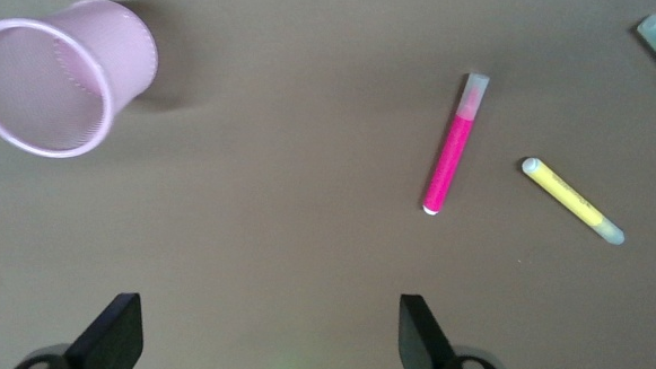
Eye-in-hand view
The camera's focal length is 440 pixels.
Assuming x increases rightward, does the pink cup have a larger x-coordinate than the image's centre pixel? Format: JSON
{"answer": "no"}
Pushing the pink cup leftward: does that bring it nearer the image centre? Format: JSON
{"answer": "no"}
